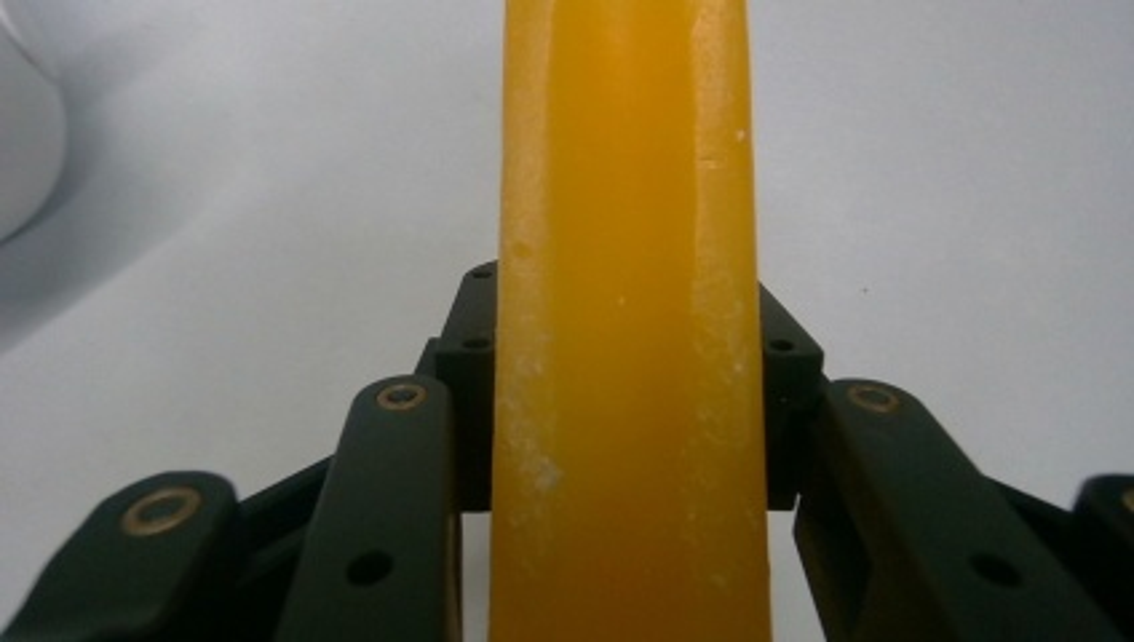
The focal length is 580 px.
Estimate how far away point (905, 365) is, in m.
0.18
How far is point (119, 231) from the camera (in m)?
0.17
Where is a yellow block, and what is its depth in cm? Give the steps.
Pixel: (627, 474)
Edge pixels: (498, 321), (755, 321)
Size in the image = 755 - 498 = 257 px
Actual size ≈ 3.3 cm
Depth = focal length × actual size / size in the image = 580 × 3.3 / 257 = 7.4 cm
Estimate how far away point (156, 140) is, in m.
0.18
